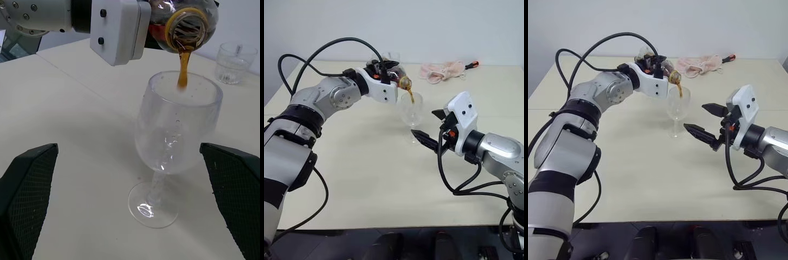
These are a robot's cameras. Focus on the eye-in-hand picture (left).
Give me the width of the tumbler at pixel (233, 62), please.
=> 3.2 inches
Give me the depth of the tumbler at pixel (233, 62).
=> 20.5 inches
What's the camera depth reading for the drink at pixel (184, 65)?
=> 6.9 inches
